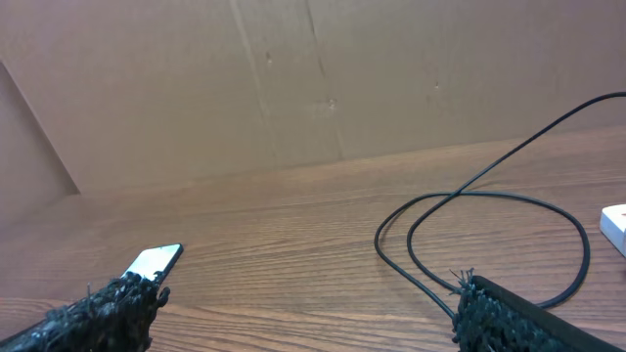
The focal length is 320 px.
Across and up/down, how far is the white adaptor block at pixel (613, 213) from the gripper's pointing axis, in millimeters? Move 283 mm to the right and 84 mm down.
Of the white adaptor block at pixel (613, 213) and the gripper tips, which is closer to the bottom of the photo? The gripper tips are closer to the bottom edge than the white adaptor block at pixel (613, 213).
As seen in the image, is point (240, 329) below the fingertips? Yes.
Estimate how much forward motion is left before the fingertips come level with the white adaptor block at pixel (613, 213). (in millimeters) That'd be 184 mm.
